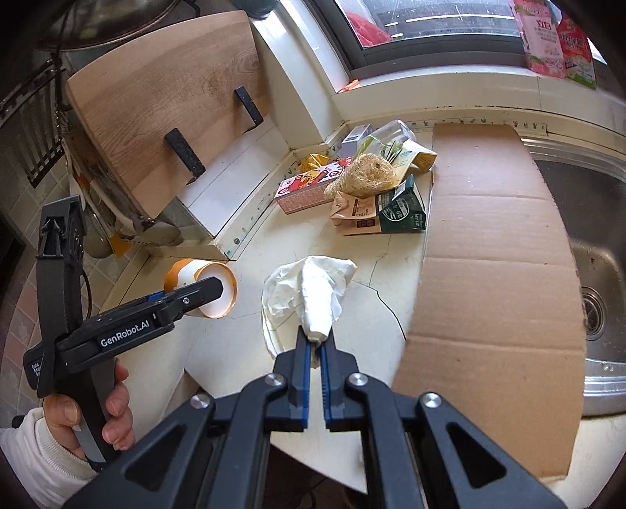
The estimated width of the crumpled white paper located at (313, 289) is 5.3 centimetres.
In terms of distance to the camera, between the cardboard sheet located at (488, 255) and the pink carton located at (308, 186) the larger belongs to the pink carton.
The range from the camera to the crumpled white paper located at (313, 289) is 12.6 centimetres.
